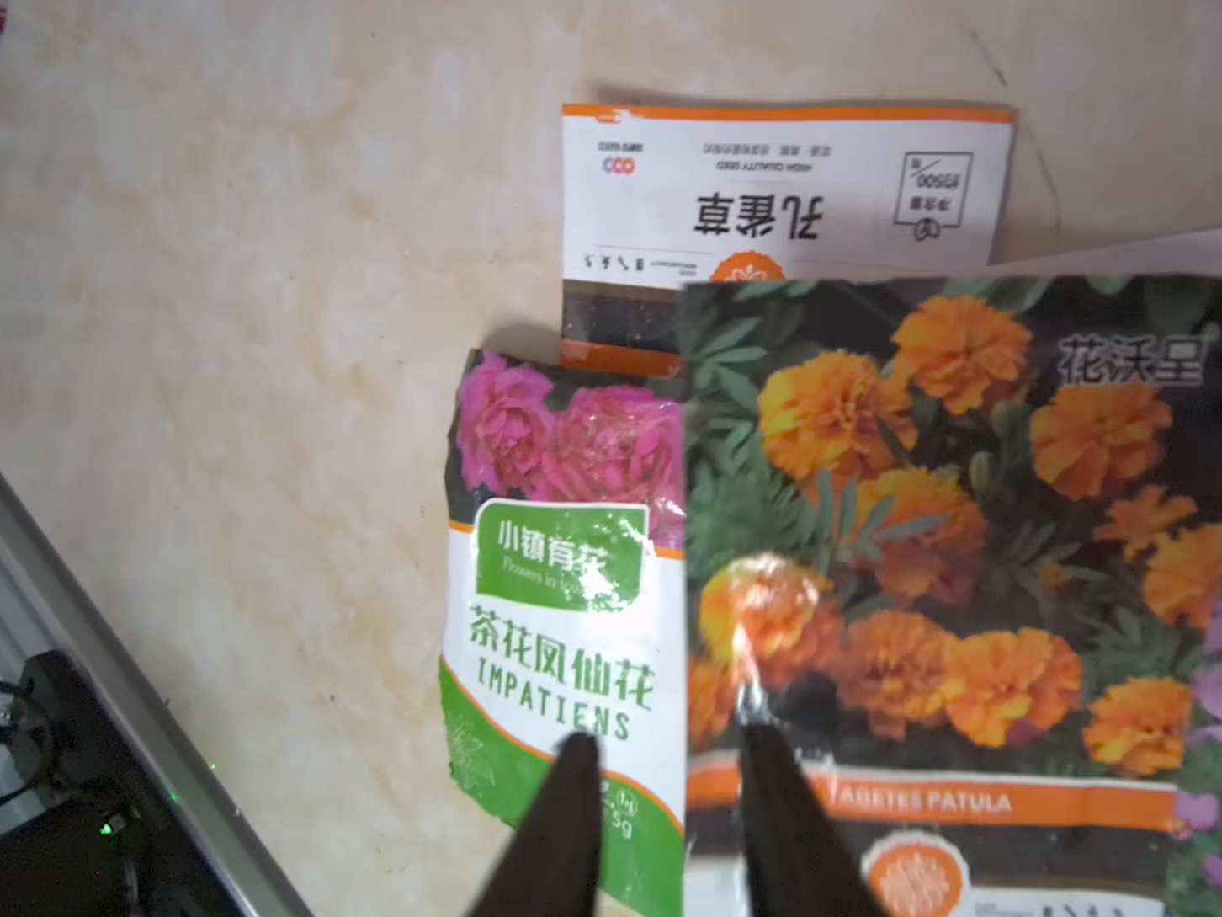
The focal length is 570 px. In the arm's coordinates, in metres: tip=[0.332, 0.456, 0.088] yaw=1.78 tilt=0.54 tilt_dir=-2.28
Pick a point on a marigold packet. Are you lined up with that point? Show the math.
Marigold packet: pixel (961, 525)
Going straight down, the gripper lands at: (736, 655)
Offset right in the picture ~ 0.051 m
Offset up in the picture ~ 0.034 m
Picture right, in the arm's axes = (cos(yaw), sin(yaw)) = (cos(1.78), sin(1.78)) = (-0.208, 0.978)
Picture up, in the arm's axes = (-sin(yaw), cos(yaw)) = (-0.978, -0.208)
Move = offset right * picture right + offset up * picture up = 0.051 * (-0.208, 0.978) + 0.034 * (-0.978, -0.208) = (-0.044, 0.043) m
New position = tip + move = (0.332, 0.456) + (-0.044, 0.043) = (0.288, 0.499) m
Distance to move = sqrt((-0.044)**2 + 0.043**2) = 0.062 m
Lined up (within 0.02 m)? 0.062 >= 0.02, so no
